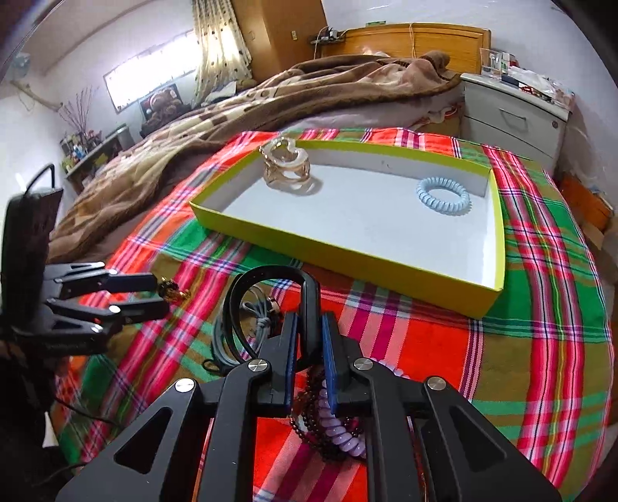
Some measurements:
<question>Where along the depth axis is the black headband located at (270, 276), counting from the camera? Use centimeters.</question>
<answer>around 14.3 cm</answer>
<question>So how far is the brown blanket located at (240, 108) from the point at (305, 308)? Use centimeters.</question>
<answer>around 94.0 cm</answer>
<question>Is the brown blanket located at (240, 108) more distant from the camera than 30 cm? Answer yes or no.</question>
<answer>yes</answer>
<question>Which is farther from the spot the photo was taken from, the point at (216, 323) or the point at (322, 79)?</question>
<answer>the point at (322, 79)</answer>
